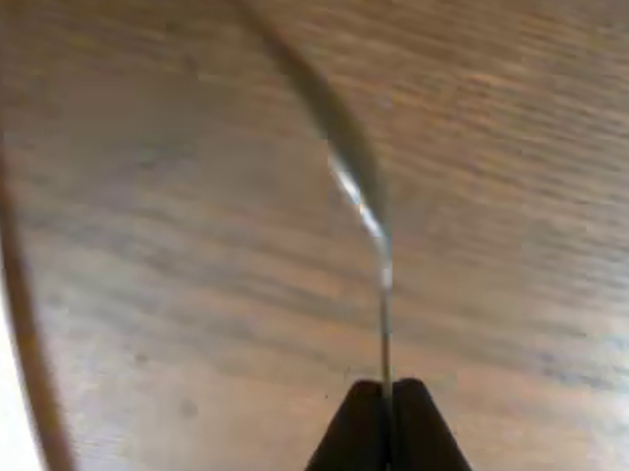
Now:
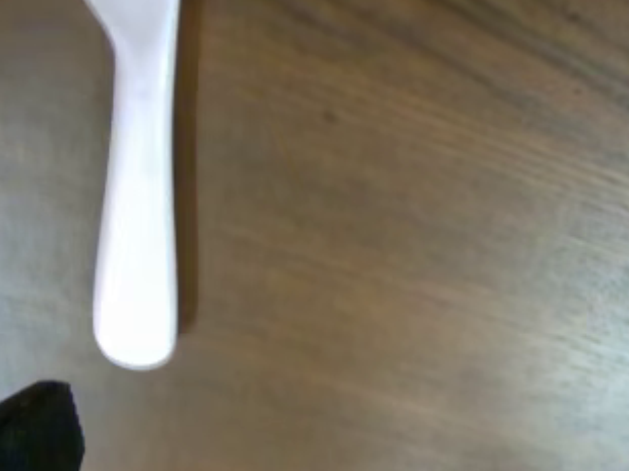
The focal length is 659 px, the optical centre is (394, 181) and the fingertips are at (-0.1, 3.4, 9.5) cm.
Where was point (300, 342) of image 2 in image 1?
out of view
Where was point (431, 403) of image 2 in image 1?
out of view
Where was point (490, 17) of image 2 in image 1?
[311, 303]
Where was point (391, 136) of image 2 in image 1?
[248, 420]
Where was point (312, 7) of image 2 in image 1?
[144, 321]
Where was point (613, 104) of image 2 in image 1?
[465, 359]
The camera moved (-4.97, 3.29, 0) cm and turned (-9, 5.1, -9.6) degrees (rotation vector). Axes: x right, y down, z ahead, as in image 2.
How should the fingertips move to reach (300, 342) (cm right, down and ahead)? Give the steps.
Same point in image 1: out of view, so can't triangulate
Depth by eye ≈ 18.3 cm
Right of the camera = (x − centre x) × depth / focal length = (300 − 394) × 18.3 / 659 = -2.6 cm
Down from the camera = (y − centre y) × depth / focal length = (342 − 181) × 18.3 / 659 = 4.5 cm
From the fingertips = (right, down, depth) − fingertips = (-2.6, 4.5, 18.3) − (-0.1, 3.4, 9.5) = (-2.5, 1.1, 8.8) cm
Is that point where the fingertips would close? no
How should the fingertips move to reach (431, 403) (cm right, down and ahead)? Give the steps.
Same point in image 1: out of view, so can't triangulate
Depth by eye ≈ 19.6 cm
Right of the camera = (x − centre x) × depth / focal length = (431 − 394) × 19.6 / 659 = 1.1 cm
Down from the camera = (y − centre y) × depth / focal length = (403 − 181) × 19.6 / 659 = 6.6 cm
From the fingertips = (right, down, depth) − fingertips = (1.1, 6.6, 19.6) − (-0.1, 3.4, 9.5) = (1.2, 3.2, 10.1) cm
Is that point where the fingertips would close? no
